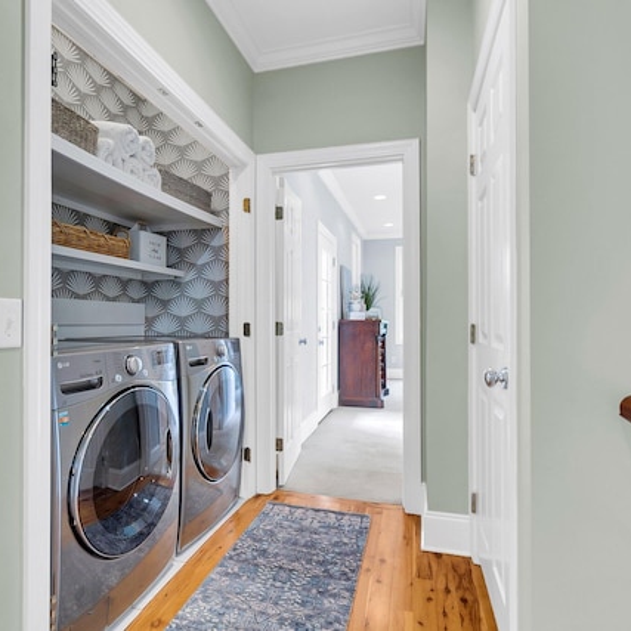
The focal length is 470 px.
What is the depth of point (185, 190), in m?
2.63
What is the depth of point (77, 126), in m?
1.75
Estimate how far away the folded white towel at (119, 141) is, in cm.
203.5
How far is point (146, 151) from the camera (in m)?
2.20
